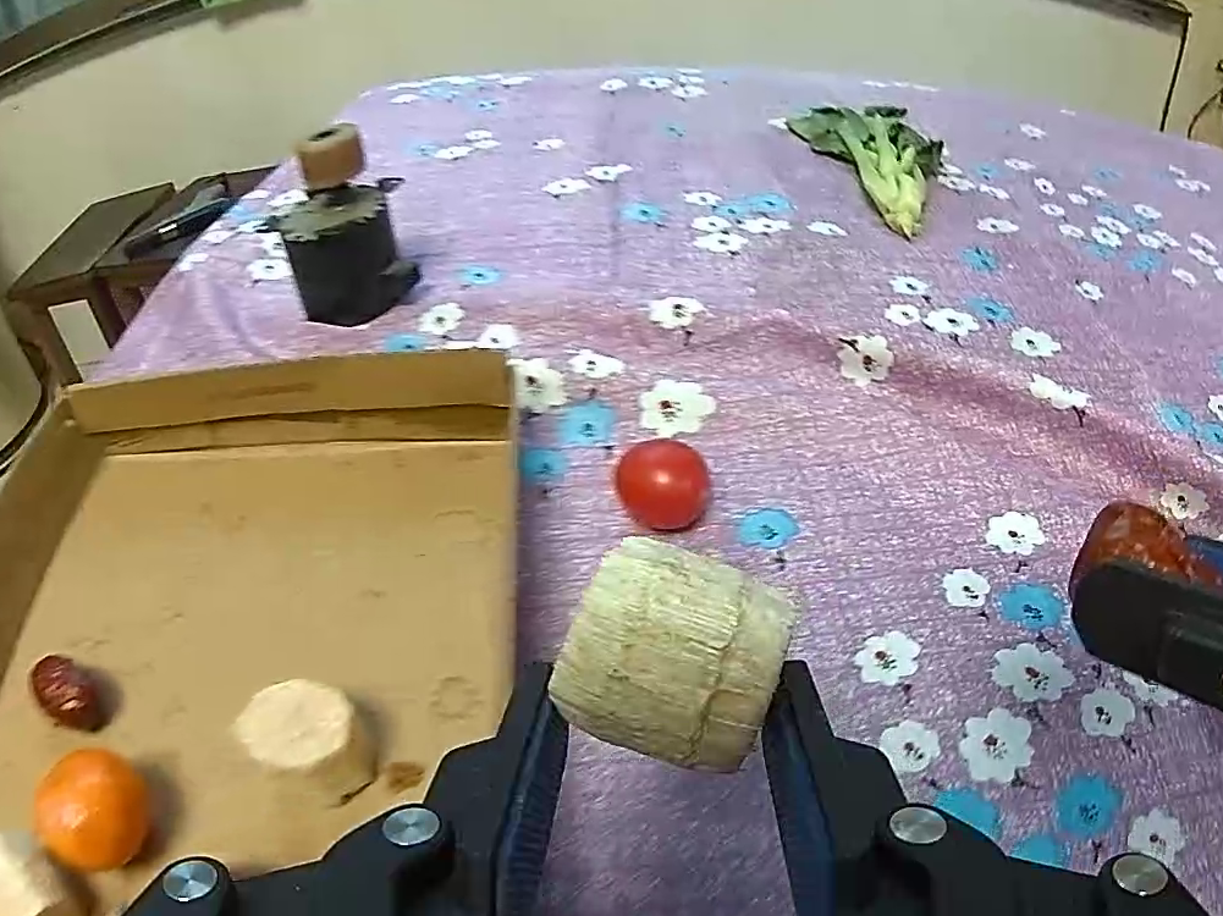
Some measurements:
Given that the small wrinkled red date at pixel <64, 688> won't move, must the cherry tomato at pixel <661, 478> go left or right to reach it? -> left
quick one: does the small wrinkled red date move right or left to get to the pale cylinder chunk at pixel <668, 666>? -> right
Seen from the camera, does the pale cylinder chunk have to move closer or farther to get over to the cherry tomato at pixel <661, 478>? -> farther
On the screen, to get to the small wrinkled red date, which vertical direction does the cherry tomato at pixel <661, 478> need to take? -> down
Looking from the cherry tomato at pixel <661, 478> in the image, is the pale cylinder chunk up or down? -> down
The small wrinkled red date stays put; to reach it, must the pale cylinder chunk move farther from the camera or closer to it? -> farther
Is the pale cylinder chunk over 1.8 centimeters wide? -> yes
